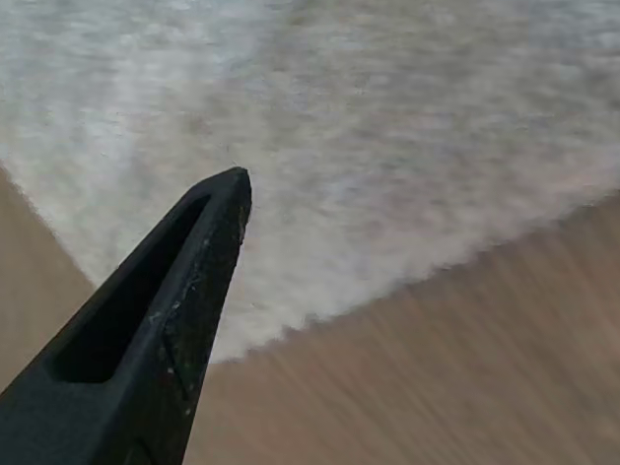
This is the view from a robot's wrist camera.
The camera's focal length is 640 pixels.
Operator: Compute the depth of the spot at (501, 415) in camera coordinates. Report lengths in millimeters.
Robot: ~202 millimeters.
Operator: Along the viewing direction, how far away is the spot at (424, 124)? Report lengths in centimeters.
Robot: ~16.2 centimeters.
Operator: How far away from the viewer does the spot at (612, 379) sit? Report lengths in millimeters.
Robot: ~168 millimeters.
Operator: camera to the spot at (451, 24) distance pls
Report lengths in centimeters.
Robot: ~14.5 centimeters.
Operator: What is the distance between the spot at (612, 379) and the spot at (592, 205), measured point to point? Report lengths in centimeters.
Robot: ~5.6 centimeters.
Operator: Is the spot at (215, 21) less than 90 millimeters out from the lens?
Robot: No.
